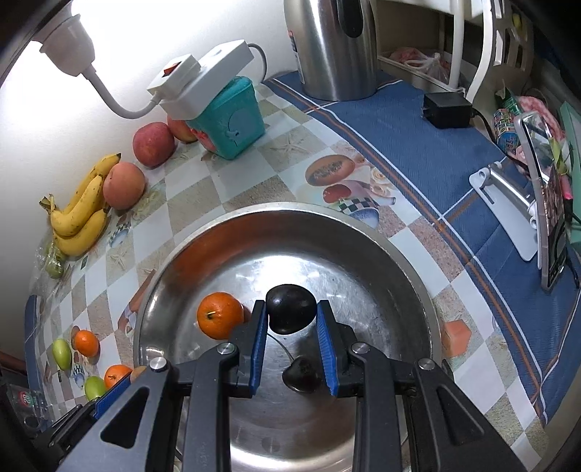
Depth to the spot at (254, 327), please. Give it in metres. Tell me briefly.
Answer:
The depth of the spot at (254, 327) is 0.091 m.
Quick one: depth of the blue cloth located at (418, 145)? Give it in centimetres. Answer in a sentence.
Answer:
The distance between the lens and the blue cloth located at (418, 145) is 20.7 cm.
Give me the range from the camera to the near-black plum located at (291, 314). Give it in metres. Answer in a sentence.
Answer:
The depth of the near-black plum located at (291, 314) is 0.112 m.
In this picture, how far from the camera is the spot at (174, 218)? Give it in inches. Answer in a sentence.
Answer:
The distance from the camera to the spot at (174, 218) is 9.3 in.
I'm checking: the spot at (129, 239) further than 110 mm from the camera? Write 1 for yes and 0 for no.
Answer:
1
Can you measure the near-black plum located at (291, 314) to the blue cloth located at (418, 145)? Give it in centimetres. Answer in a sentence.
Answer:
distance from the near-black plum located at (291, 314) to the blue cloth located at (418, 145) is roughly 23.5 cm
